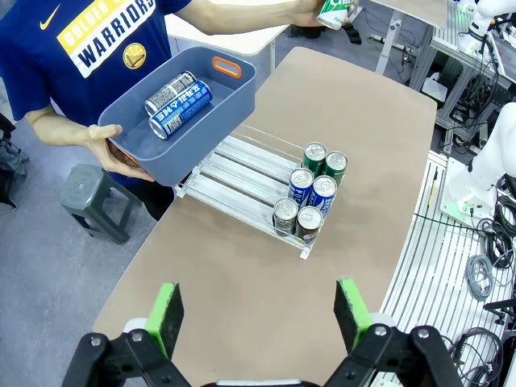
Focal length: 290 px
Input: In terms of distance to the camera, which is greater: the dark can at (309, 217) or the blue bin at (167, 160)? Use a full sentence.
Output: Ranking the dark can at (309, 217) and the blue bin at (167, 160) by depth, the farther comes out as the dark can.
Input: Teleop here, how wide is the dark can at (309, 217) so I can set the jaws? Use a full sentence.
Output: A gripper closing on the dark can at (309, 217) needs an opening of about 5.0 cm.
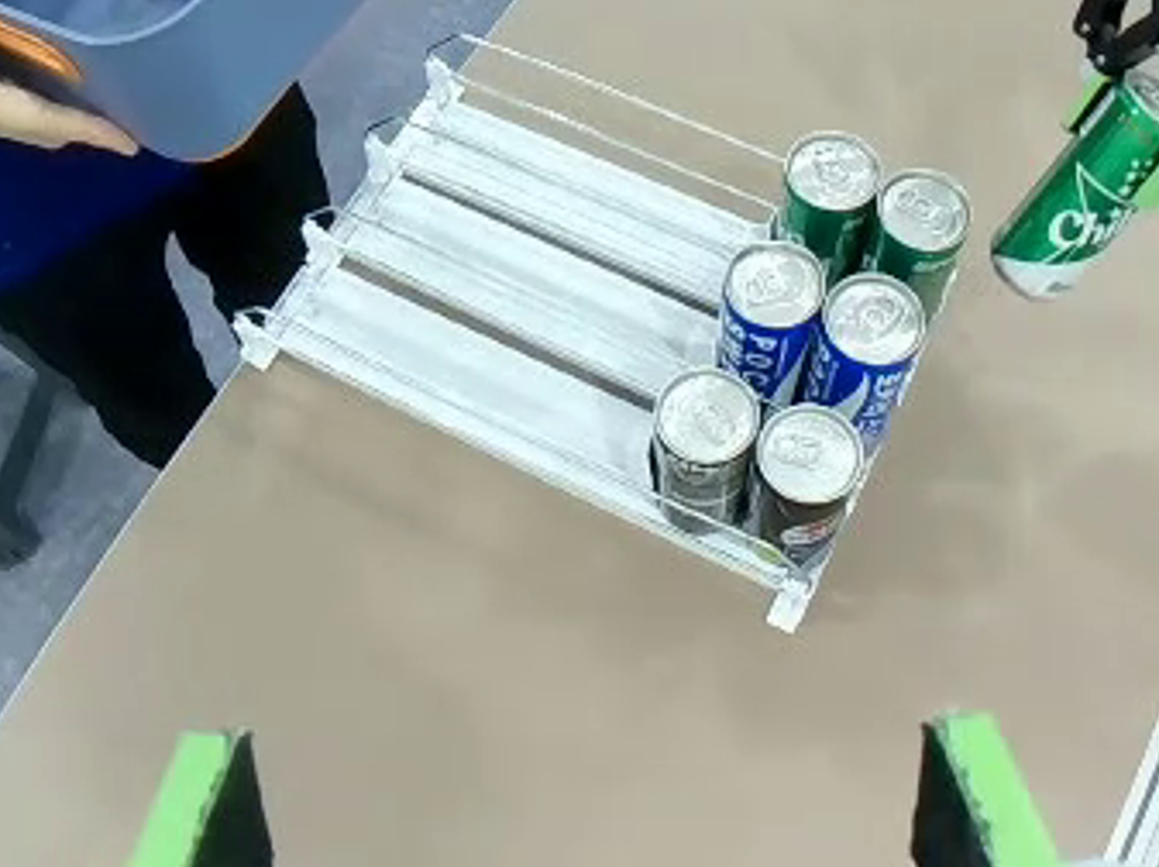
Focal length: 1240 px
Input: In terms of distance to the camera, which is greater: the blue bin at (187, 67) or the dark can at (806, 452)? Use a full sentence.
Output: Ranking the blue bin at (187, 67) and the dark can at (806, 452) by depth, the farther comes out as the dark can.
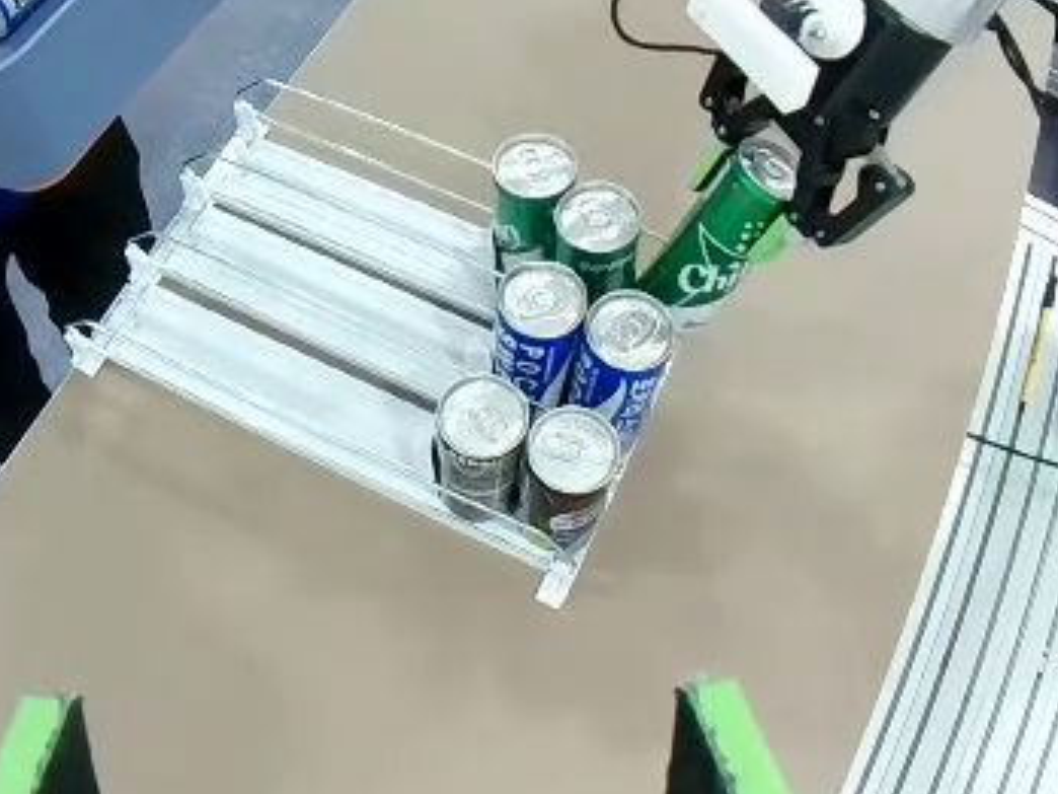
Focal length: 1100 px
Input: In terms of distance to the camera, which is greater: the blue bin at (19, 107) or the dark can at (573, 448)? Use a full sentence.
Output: Ranking the blue bin at (19, 107) and the dark can at (573, 448) by depth, the farther comes out as the dark can.
